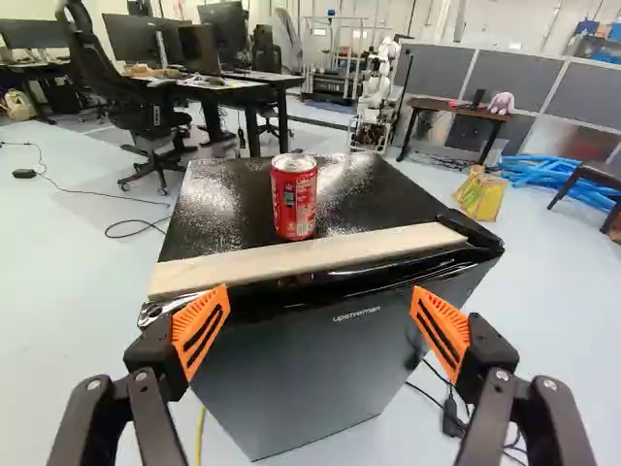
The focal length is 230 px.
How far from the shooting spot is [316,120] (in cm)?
402.8

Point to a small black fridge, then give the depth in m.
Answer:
(311, 374), 0.406 m

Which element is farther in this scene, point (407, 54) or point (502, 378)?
point (407, 54)

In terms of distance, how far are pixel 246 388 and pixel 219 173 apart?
0.407 metres

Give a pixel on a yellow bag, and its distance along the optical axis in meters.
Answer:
[482, 193], 1.868 meters

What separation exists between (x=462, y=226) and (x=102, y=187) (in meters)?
2.656

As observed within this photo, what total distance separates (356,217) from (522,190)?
302.8 cm

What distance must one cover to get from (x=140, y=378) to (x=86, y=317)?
4.572ft

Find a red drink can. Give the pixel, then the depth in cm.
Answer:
(293, 199), 29.5 cm

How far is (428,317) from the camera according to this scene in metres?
0.156

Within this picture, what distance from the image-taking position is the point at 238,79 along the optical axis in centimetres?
178.1

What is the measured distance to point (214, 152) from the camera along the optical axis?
2764 millimetres

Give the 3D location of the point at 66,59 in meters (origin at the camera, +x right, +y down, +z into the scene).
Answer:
(-3.309, -2.384, 2.837)

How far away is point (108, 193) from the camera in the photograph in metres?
1.874

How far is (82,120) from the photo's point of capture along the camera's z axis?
3452 mm

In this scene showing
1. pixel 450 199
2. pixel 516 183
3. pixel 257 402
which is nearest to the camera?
pixel 257 402

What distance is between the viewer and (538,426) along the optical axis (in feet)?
0.320

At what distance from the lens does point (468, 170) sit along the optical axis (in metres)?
2.809

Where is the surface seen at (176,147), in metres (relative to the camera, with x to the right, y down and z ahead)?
(-1.595, -1.056, 2.560)

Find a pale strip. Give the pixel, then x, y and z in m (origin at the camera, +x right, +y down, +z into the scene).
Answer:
(311, 260), at (-0.010, 0.024, 0.301)

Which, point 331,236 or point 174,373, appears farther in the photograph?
point 331,236
